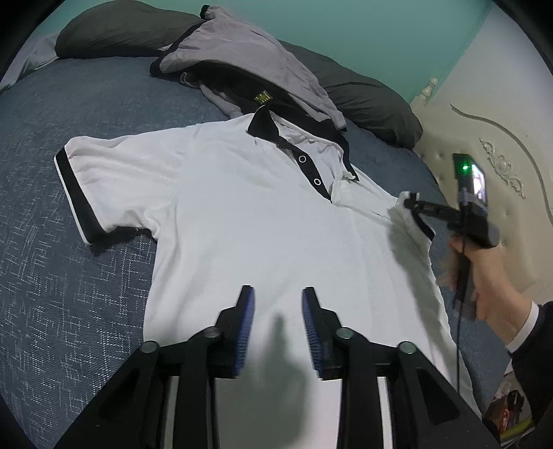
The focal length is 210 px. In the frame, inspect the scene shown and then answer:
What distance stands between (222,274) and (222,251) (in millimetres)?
21

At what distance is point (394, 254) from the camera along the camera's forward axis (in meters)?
0.303

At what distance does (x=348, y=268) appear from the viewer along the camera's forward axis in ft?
0.761

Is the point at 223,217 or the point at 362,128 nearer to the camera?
the point at 223,217

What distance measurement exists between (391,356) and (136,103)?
1.467 feet

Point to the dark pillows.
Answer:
[117,31]

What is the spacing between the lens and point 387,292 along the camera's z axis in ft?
0.788

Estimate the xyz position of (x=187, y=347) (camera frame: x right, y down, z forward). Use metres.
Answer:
(-0.033, 0.042, 0.066)

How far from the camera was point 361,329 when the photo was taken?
0.187 meters

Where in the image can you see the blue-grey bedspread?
(69, 276)

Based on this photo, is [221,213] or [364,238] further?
[364,238]

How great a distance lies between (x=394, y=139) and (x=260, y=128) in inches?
35.12

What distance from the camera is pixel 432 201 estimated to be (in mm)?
697

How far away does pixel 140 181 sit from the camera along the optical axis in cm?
16.5

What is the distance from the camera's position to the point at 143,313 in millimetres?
123

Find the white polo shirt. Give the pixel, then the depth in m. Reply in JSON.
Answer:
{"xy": [241, 214], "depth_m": 0.206}

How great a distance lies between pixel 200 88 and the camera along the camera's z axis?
379 millimetres

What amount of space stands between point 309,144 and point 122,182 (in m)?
0.335

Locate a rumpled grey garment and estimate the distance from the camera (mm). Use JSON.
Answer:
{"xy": [249, 65], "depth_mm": 345}

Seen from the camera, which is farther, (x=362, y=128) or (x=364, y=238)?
(x=362, y=128)

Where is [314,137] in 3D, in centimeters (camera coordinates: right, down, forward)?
(7.9, -19.7, 39.4)
